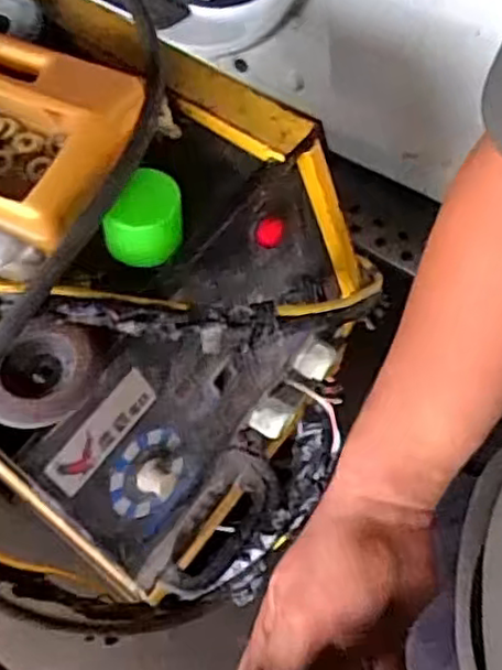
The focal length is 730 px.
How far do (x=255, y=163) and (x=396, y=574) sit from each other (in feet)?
1.223

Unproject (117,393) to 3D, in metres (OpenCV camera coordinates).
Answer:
(-0.111, 0.048, 0.596)

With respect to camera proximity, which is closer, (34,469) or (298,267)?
(34,469)

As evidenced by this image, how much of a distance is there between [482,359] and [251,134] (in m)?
0.328

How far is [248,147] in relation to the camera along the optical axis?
63.6 centimetres

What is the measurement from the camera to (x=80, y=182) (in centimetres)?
52.9

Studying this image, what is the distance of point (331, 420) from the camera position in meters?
0.813

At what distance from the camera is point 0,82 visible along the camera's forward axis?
552 mm

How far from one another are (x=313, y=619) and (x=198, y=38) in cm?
114.9

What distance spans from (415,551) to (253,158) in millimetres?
368

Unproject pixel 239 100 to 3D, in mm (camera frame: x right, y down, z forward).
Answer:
(-10, -210, 639)

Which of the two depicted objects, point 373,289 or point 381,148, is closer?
point 373,289

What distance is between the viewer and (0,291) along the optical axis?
52.1 cm

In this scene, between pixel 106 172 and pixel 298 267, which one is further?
pixel 298 267

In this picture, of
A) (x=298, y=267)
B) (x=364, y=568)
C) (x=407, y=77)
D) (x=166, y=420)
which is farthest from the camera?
(x=407, y=77)

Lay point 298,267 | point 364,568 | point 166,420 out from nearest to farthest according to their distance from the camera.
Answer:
point 364,568 < point 166,420 < point 298,267

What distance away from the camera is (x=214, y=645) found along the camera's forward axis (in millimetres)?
1304

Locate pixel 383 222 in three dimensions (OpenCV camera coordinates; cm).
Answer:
(23.6, -20.4, 132.1)

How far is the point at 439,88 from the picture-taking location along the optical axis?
1.101 m

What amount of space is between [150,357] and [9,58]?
293 mm

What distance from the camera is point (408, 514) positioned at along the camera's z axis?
0.395 m

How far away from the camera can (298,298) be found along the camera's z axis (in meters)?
0.736

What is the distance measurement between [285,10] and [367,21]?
0.173 metres
